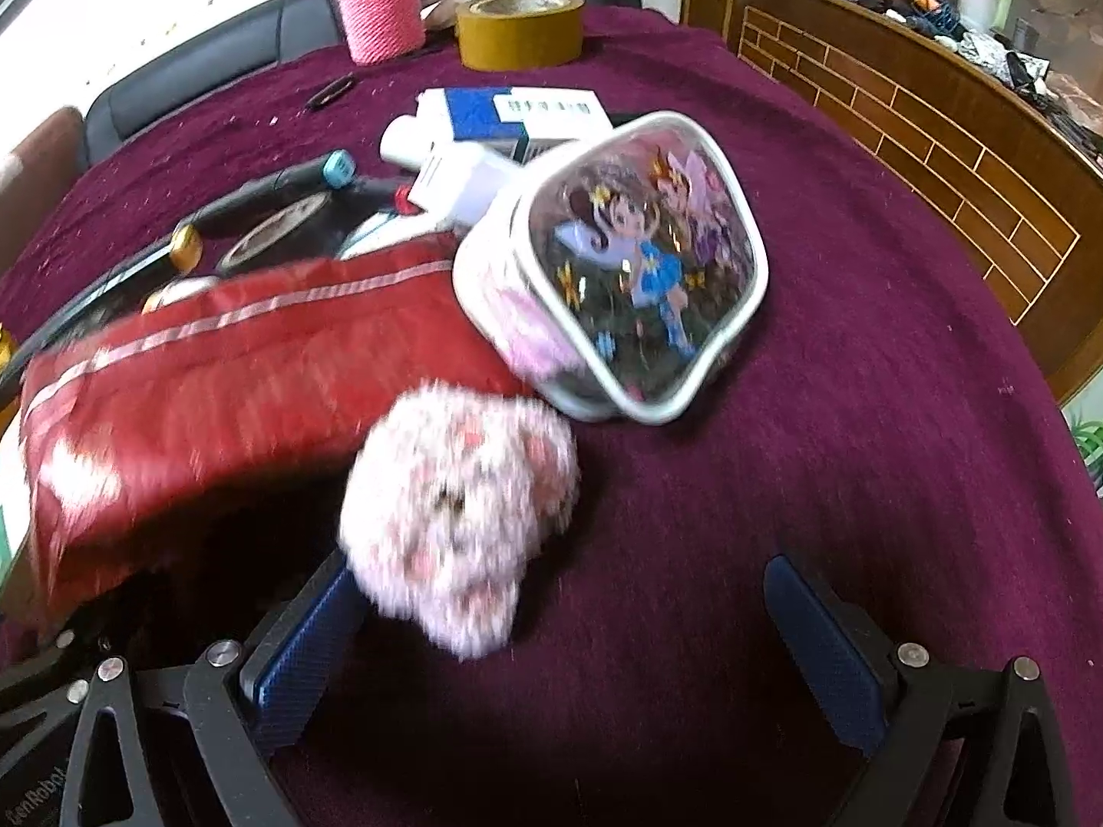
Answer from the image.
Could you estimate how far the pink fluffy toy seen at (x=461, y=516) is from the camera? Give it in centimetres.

about 9.2 centimetres

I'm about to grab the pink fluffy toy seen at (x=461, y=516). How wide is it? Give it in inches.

about 1.8 inches

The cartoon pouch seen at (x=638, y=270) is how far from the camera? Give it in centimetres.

about 11.7 centimetres

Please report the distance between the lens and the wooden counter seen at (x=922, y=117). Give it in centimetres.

about 49.9 centimetres

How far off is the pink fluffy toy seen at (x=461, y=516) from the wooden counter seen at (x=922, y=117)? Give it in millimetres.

about 902 millimetres

